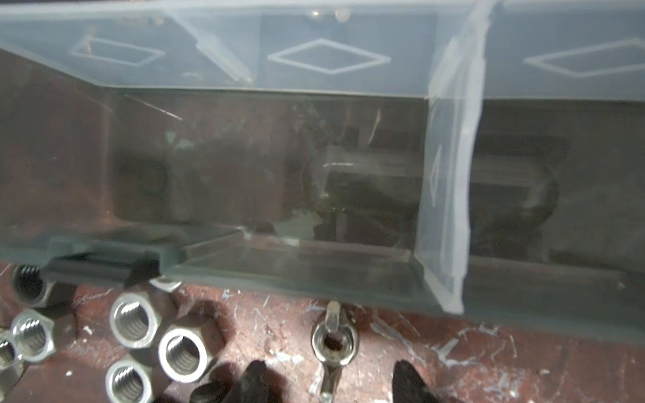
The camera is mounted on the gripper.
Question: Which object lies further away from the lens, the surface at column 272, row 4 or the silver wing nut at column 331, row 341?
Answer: the silver wing nut at column 331, row 341

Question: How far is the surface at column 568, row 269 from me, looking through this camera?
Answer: 10.9 cm

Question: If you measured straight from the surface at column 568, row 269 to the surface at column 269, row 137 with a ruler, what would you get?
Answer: 13.0 cm

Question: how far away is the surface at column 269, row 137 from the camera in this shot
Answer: 12.7 cm

